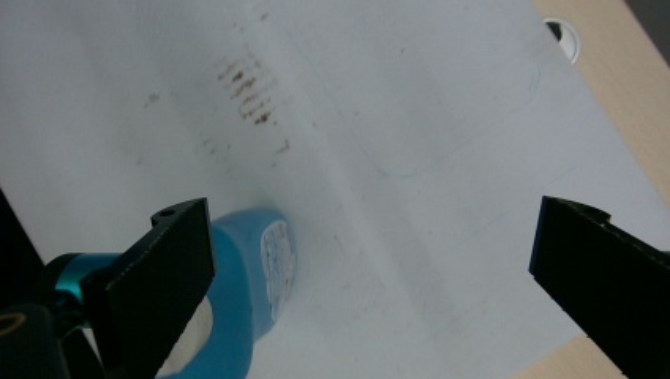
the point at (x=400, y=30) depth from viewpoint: 315 millimeters
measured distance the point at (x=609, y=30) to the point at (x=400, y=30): 205 millimeters
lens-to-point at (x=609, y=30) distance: 330 millimeters
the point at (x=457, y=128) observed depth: 311 millimeters
